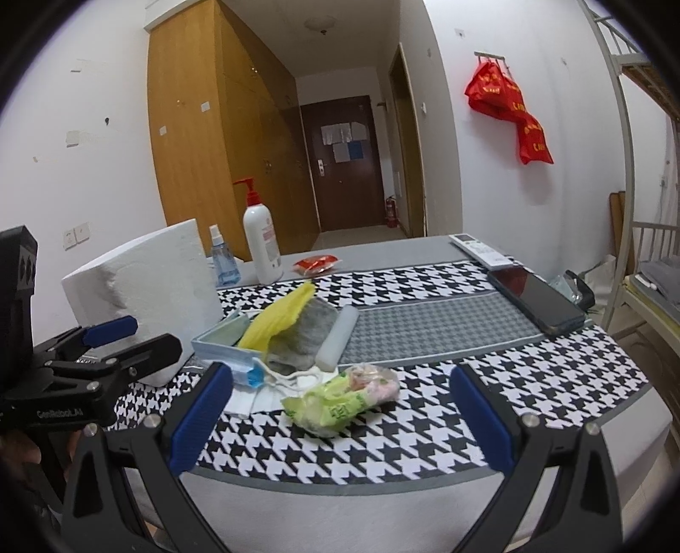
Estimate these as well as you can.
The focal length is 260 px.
The picture puts the spot at pixel (222, 189) at a depth of 138.0 cm.
Along the camera's viewing axis, the grey cloth @ (306, 332) is 25.8 cm out.
Taking depth into account, the green-pink plastic bag @ (340, 398) and the remote @ (478, 249) are 38.8 cm apart.
Measured point to point, the black phone @ (538, 306) and the grey cloth @ (306, 332) are 28.0 cm apart.
Measured from the camera, the blue spray bottle @ (223, 262) is 49.8 cm away.
